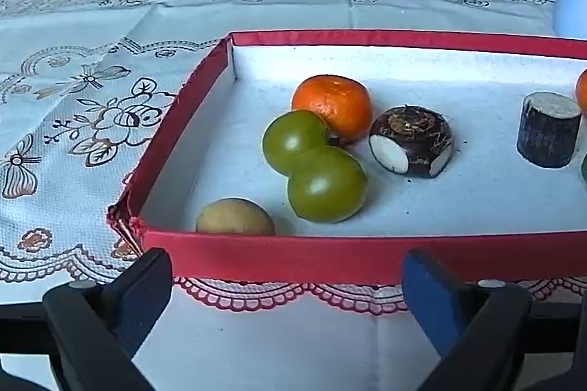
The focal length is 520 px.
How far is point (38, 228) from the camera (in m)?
0.231
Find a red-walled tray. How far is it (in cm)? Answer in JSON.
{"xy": [496, 215], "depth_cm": 22.3}
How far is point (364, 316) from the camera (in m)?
0.183
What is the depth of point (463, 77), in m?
0.335
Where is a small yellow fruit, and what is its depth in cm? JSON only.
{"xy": [226, 215], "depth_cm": 19.7}
